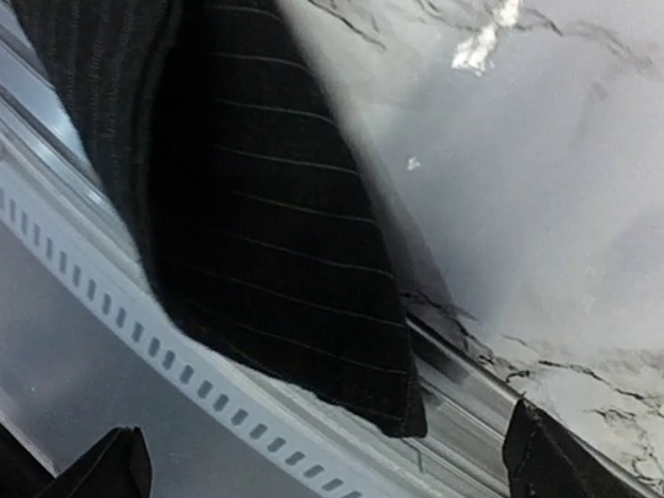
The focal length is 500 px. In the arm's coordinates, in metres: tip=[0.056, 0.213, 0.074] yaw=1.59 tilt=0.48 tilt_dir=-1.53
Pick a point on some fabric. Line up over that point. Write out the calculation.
Fabric: pixel (222, 156)
Going straight down, the gripper lands at: (397, 321)
Gap right in the image ≈ -0.053 m
Gap up in the image ≈ 0.039 m
Image right, in the arm's axes = (cos(yaw), sin(yaw)) = (cos(1.59), sin(1.59)) = (-0.019, 1.000)
Image up, in the arm's axes = (-sin(yaw), cos(yaw)) = (-1.000, -0.019)
Move = gap right × image right + gap up × image up = -0.053 × (-0.019, 1.000) + 0.039 × (-1.000, -0.019) = (-0.038, -0.054) m
New position = tip + move = (0.056, 0.213) + (-0.038, -0.054) = (0.018, 0.159) m
Distance to move = √((-0.038)² + (-0.054)²) = 0.066 m
Already lined up (within 0.02 m)? 0.066 ≥ 0.02, so no
